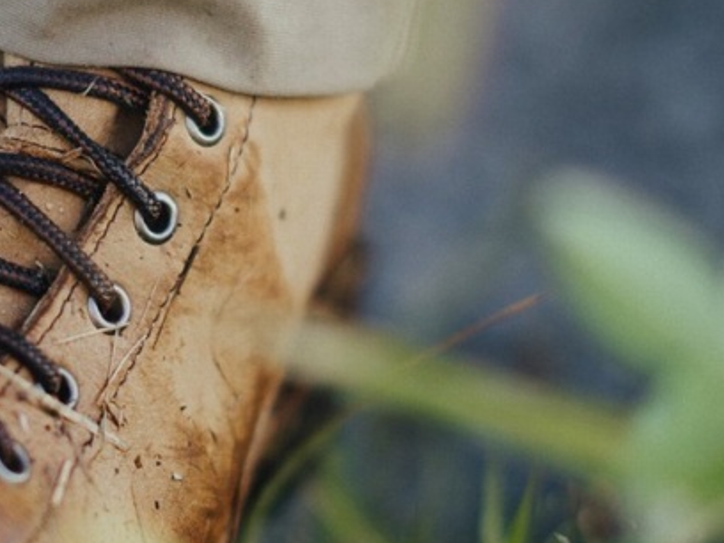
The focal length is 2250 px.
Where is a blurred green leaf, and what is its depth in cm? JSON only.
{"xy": [630, 272], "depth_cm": 41.3}
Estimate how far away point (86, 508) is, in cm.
41.2
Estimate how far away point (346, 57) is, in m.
0.46
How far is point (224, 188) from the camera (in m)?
0.45
